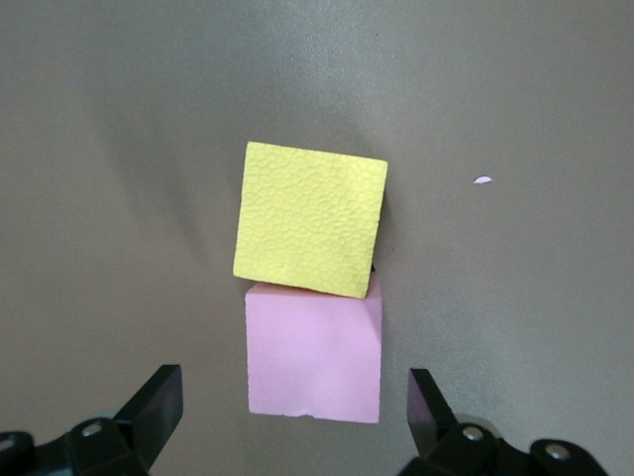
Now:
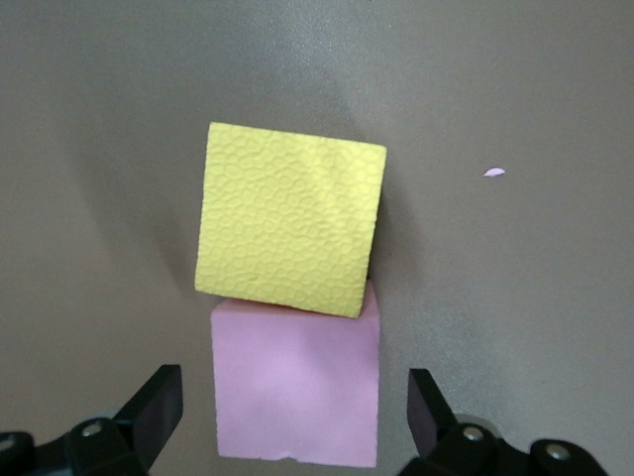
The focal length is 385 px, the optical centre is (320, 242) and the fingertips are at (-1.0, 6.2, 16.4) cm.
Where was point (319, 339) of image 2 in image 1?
[332, 316]
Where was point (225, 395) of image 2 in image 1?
[255, 361]
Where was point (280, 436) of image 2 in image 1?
[300, 397]
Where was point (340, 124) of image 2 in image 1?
[351, 139]
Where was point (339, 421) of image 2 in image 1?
[348, 385]
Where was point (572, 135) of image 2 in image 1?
[550, 148]
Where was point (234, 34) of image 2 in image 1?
[261, 62]
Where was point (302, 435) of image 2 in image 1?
[318, 396]
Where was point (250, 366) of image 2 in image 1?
[276, 338]
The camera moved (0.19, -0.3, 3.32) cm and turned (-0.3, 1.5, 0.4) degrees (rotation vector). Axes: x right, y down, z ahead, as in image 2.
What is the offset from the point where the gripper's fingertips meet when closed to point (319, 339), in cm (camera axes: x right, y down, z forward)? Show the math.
In image 1: (332, 316)
Lens distortion: small
Without the rotation = (332, 316) rotated by (0.3, -1.5, -0.4) degrees = (322, 314)
Parallax in y = 314 − 339 = -25 px
Pixels from centre = 314 − 242 = 72 px
Depth = (focal length × move down − pixels from centre × move ahead) / parallax = (385 × (-0.3) − 72 × 3.32) / (-25) = (-115.5 − 239.04) / (-25) = -354.54 / (-25) = 14.2 cm
Right of the camera = (x − centre x) × depth / focal length = (319 − 320) × 14.2 / 385 = 0.0 cm
Down from the camera = (y − centre y) × depth / focal length = (339 − 242) × 14.2 / 385 = 3.6 cm
Offset = (right, down, depth) − fingertips = (0.0, 3.6, 14.2) − (-1.0, 6.2, 16.4) = (1.0, -2.6, -2.2) cm
Between the fingers? no
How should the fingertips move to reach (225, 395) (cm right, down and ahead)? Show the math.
In image 1: (255, 361)
Lens distortion: small
Without the rotation = (255, 361) rotated by (0.3, -1.5, -0.4) degrees = (246, 360)
Parallax in y = 360 − 395 = -35 px
Pixels from centre = 360 − 242 = 118 px
Depth = (focal length × move down − pixels from centre × move ahead) / parallax = (385 × (-0.3) − 118 × 3.32) / (-35) = (-115.5 − 391.76) / (-35) = -507.26 / (-35) = 14.5 cm
Right of the camera = (x − centre x) × depth / focal length = (225 − 320) × 14.5 / 385 = -3.6 cm
Down from the camera = (y − centre y) × depth / focal length = (395 − 242) × 14.5 / 385 = 5.8 cm
Offset = (right, down, depth) − fingertips = (-3.6, 5.8, 14.5) − (-1.0, 6.2, 16.4) = (-2.6, -0.4, -1.9) cm
Between the fingers? maybe
